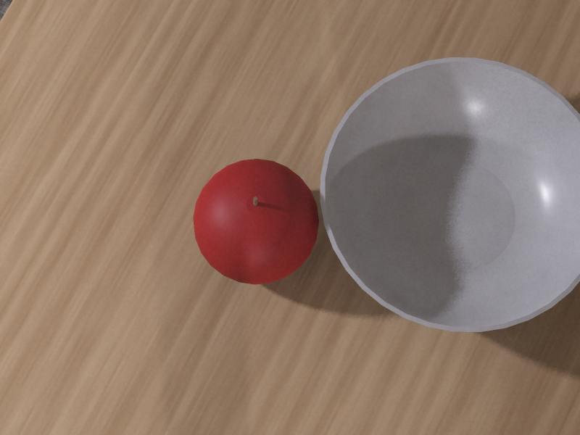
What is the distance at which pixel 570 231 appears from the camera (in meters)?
1.192

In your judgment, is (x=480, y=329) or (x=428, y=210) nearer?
(x=480, y=329)

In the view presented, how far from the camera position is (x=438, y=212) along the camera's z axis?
1218 millimetres

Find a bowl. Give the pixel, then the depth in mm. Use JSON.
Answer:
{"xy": [457, 194], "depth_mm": 1222}

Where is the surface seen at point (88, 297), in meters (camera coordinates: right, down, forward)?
(-0.128, 0.051, 1.203)

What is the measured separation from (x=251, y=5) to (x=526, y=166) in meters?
0.213

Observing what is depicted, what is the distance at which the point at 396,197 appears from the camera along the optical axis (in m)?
1.220

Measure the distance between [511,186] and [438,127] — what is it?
0.199ft

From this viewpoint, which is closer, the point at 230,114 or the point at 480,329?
the point at 480,329

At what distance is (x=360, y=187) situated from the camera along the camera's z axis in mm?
1208

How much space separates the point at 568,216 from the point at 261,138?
204mm

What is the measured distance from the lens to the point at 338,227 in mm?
1178

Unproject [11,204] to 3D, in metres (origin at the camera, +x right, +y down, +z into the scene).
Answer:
(-0.179, -0.009, 1.222)

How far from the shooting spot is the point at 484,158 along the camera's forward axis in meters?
1.228

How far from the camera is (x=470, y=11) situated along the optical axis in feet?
4.150

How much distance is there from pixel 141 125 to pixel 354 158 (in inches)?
5.68

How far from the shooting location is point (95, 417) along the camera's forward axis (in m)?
1.180
